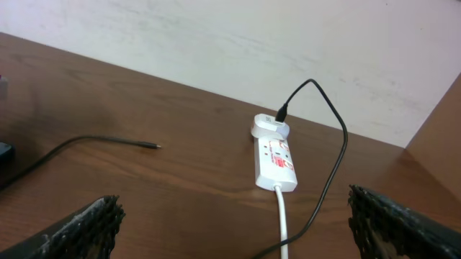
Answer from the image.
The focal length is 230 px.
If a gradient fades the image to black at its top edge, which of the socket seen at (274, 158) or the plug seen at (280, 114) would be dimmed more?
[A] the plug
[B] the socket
A

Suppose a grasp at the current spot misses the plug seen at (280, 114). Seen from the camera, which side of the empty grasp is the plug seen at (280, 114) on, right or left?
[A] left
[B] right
B

